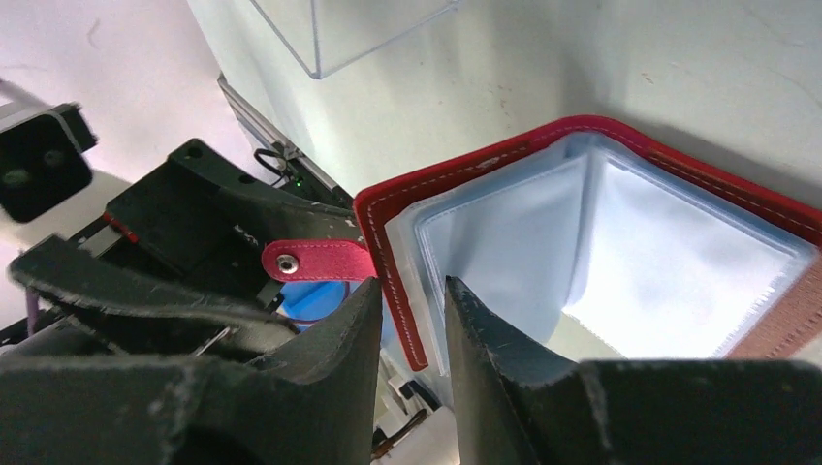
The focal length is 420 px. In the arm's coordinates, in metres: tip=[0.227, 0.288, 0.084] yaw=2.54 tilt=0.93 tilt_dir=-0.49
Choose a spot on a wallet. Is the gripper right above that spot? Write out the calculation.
Wallet: pixel (594, 230)
Spot straight below the gripper: (412, 282)
Offset right in the picture ~ 0.025 m
Offset up in the picture ~ 0.005 m
Picture right, in the arm's axes = (cos(yaw), sin(yaw)) = (cos(2.54), sin(2.54)) = (-0.824, 0.566)
Picture up, in the arm's axes = (-sin(yaw), cos(yaw)) = (-0.566, -0.824)
Move = offset right * picture right + offset up * picture up = 0.025 * (-0.824, 0.566) + 0.005 * (-0.566, -0.824) = (-0.023, 0.010) m
Target = tip + move = (0.227, 0.288) + (-0.023, 0.010) = (0.204, 0.298) m
Distance to move = sqrt((-0.023)**2 + 0.010**2) = 0.025 m
Lined up (within 0.02 m)? 0.025 >= 0.02, so no
